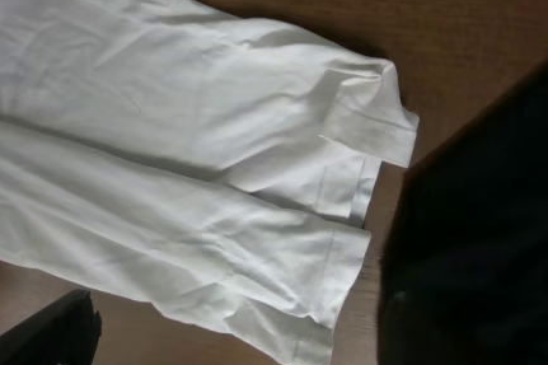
So how far away from us is the white cloth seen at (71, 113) in this picture?
=> Approx. 33.1 centimeters.
So how far away from us is the black garment seen at (515, 304) in this picture?
=> Approx. 27.6 centimeters.
Left/right offset of the white cloth with respect to the end effector?
=> Left by 13.6 centimeters.
What left-right shift would put the TCP in line with the black garment seen at (515, 304)?
=> Right by 18.6 centimeters.
